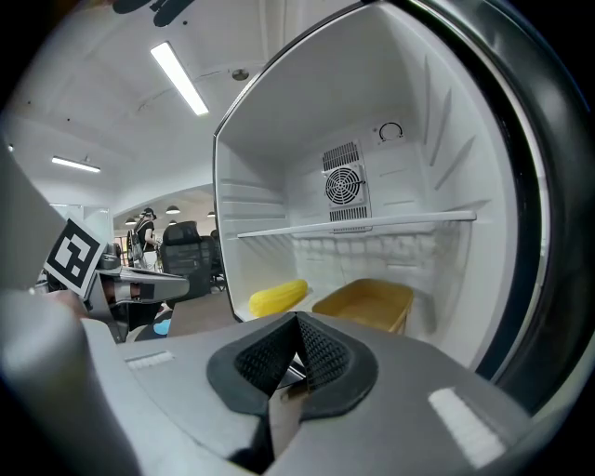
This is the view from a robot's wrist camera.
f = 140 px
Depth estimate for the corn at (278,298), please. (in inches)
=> 10.5in
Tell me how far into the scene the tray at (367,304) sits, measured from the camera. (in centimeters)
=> 24.8cm
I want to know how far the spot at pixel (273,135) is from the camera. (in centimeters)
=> 27.7cm
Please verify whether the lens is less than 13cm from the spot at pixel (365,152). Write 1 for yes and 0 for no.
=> 0
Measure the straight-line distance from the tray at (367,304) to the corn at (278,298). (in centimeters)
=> 17.9cm
